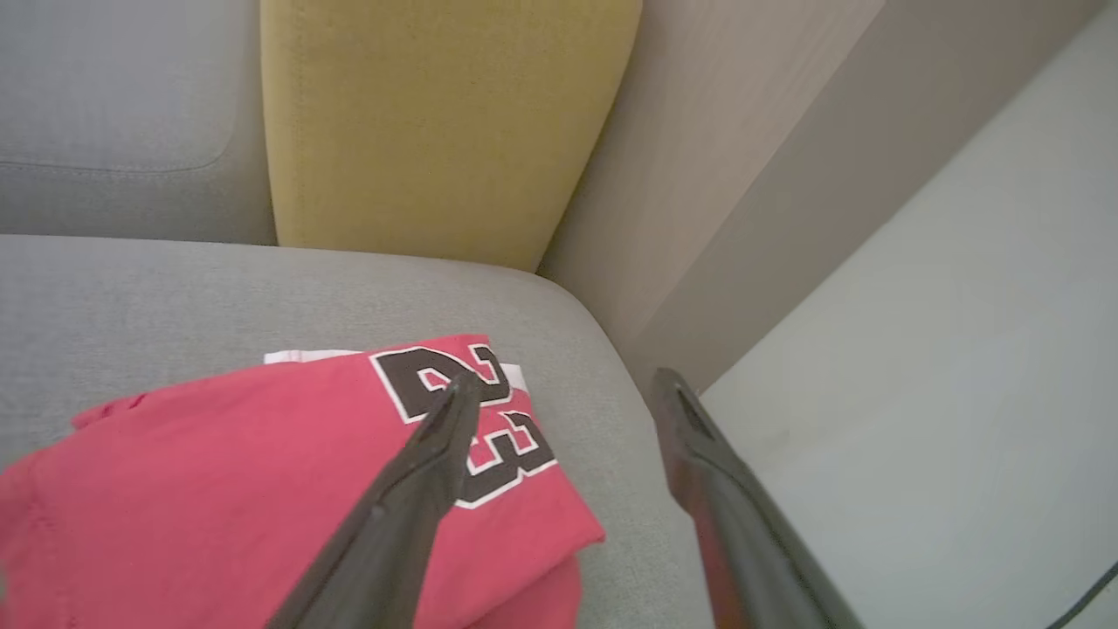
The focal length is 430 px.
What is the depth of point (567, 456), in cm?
30.7
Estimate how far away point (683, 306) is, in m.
0.429
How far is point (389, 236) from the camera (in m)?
0.444
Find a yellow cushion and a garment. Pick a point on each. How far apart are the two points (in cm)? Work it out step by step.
Yellow cushion: pixel (440, 97), depth: about 35.6 cm
Garment: pixel (172, 514), depth: about 14.6 cm
Gap across the image: about 27.1 cm
Depth gap = 35.6 - 14.6 = 21.0 cm
Total distance = sqrt(gap across the image^2 + depth gap^2) = sqrt(27.1^2 + 21.0^2) = 34.3 cm
